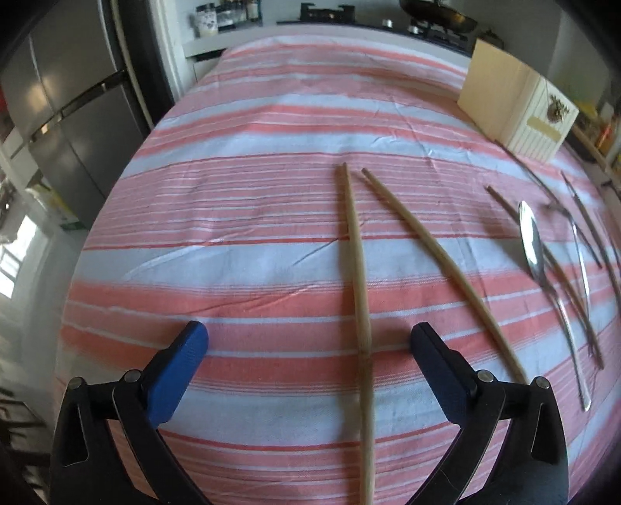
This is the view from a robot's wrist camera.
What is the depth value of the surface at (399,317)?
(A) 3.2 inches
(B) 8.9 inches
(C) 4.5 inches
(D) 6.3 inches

(C) 4.5 inches

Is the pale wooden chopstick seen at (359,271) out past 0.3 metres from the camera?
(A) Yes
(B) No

(B) No

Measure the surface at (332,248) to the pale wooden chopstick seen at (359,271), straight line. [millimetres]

20 millimetres

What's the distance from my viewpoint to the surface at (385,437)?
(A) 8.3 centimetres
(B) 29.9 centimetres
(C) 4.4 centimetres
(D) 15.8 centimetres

(A) 8.3 centimetres

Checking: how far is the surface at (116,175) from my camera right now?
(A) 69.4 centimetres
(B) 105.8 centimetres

(A) 69.4 centimetres

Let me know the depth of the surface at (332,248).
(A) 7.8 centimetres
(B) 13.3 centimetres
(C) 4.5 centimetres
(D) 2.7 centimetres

(B) 13.3 centimetres

